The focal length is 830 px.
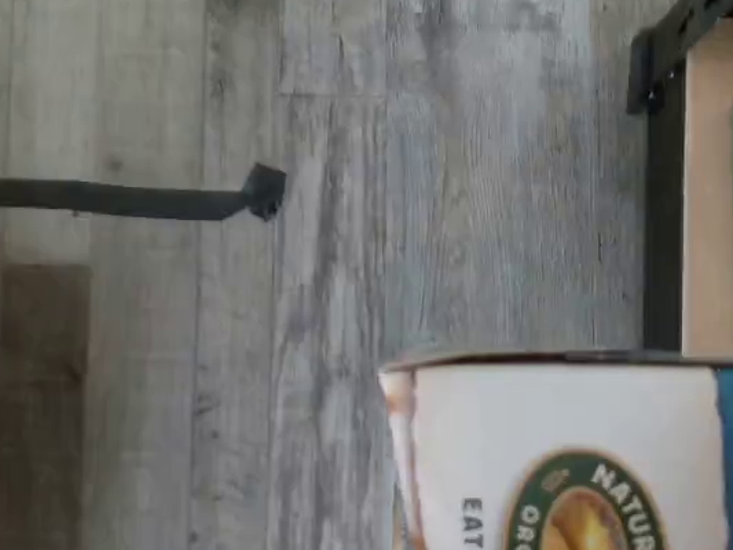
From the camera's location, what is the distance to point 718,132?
44.3cm

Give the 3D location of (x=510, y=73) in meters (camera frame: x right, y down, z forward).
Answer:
(0.092, -0.129, 0.532)

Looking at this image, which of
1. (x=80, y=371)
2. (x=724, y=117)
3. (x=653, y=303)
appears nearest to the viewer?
(x=724, y=117)

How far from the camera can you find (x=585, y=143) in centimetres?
52.6

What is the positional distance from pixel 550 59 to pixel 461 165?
0.294 feet

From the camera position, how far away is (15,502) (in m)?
0.513

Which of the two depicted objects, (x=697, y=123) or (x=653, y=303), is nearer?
(x=697, y=123)

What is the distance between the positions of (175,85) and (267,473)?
0.822 feet

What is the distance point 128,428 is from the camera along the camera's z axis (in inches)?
20.27

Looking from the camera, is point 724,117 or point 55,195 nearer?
point 724,117

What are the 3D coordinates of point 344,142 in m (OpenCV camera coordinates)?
(-0.014, -0.084, 0.530)

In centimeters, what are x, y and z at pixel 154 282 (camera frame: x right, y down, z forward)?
(-13.2, 0.5, 52.4)

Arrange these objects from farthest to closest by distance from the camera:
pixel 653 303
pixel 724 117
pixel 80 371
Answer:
1. pixel 80 371
2. pixel 653 303
3. pixel 724 117

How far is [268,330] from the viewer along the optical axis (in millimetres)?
518

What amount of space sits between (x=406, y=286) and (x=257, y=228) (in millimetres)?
100

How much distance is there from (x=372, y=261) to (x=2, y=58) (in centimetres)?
26.7

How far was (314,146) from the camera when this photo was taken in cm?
53.0

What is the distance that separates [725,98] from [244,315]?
0.305m

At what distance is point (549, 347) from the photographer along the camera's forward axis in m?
0.513

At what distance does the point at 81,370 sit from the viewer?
1.705 ft

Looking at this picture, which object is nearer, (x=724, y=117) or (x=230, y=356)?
(x=724, y=117)

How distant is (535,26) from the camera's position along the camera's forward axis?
0.535 metres

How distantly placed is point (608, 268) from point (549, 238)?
0.042 metres
